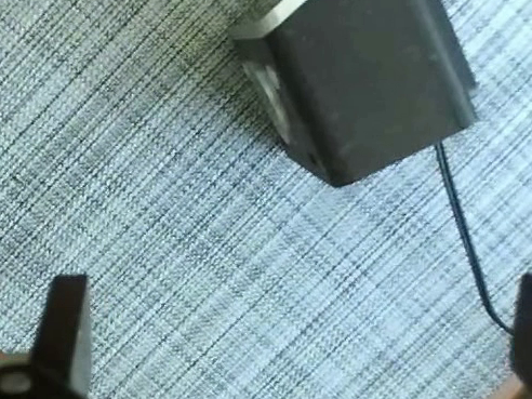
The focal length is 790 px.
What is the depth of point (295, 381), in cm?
39.9
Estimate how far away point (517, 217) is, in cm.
38.5
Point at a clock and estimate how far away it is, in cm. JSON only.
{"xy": [369, 60], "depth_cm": 27.5}
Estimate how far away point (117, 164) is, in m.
0.374
